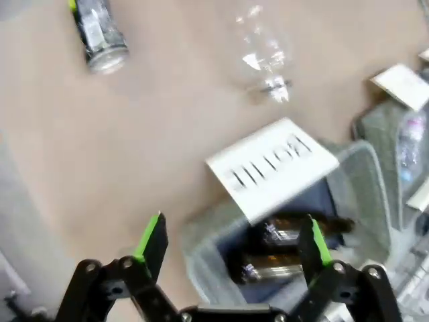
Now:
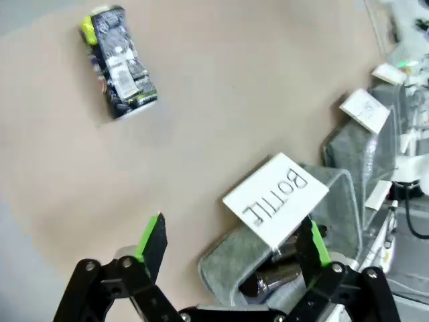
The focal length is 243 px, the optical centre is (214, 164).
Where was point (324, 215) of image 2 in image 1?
[352, 205]
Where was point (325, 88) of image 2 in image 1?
[355, 60]
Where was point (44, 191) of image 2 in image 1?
[33, 133]
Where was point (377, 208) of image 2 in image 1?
[421, 209]
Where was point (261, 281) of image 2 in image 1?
[250, 266]
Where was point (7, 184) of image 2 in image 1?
[6, 126]
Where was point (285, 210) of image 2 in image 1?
[277, 179]
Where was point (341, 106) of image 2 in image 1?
[373, 80]
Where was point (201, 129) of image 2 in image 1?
[186, 86]
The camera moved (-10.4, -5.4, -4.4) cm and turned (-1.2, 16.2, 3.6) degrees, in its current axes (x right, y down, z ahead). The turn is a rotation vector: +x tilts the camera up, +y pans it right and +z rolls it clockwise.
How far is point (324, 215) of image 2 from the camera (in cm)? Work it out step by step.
Same point in image 1: (352, 205)
Lens distortion: too large to triangulate
Depth by eye ≈ 46.4 cm
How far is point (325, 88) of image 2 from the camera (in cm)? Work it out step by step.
Same point in image 1: (355, 60)
Lens distortion: too large to triangulate
Depth by eye ≈ 48.0 cm
